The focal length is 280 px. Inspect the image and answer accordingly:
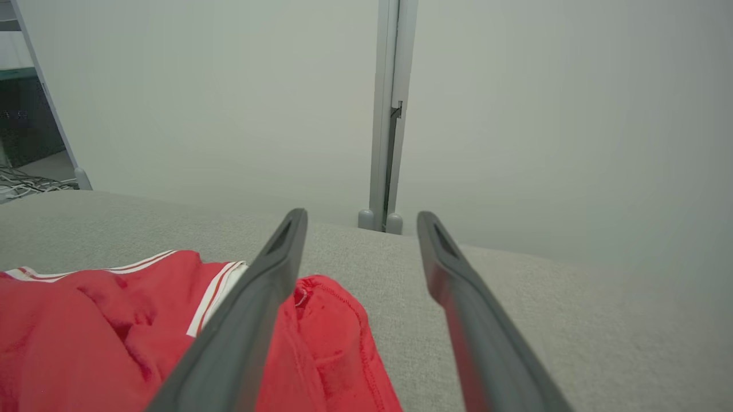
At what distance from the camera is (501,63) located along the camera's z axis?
48.4 centimetres

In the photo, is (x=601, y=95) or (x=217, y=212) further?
(x=601, y=95)

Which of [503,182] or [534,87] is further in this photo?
[503,182]

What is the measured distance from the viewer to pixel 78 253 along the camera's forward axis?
306 millimetres

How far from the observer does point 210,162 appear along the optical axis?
72.7cm

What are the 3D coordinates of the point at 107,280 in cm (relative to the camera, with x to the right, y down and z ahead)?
(-22.1, 6.6, 23.0)

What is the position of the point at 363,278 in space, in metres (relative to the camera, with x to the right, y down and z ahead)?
(-0.002, 0.079, 0.294)

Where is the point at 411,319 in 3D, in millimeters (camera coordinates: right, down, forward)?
(42, 104, 248)

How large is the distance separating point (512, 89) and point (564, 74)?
0.281 ft

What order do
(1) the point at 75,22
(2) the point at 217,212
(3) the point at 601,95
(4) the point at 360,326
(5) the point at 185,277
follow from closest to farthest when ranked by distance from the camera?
(4) the point at 360,326, (5) the point at 185,277, (2) the point at 217,212, (3) the point at 601,95, (1) the point at 75,22

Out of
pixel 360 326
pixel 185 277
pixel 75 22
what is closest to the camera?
pixel 360 326

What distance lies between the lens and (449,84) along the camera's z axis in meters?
0.519

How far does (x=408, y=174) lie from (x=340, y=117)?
0.193 m

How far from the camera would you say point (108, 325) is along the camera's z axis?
0.630 ft

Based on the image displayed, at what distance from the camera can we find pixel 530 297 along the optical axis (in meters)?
0.286

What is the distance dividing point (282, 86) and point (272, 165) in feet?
0.625

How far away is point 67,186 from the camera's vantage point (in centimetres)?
124.8

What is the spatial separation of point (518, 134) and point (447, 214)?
0.218m

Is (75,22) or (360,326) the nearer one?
(360,326)

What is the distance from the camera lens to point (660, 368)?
0.215 metres

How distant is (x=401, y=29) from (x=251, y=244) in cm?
44.9

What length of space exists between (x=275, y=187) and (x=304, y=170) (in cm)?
10.2

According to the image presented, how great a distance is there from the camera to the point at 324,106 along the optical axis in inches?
23.28
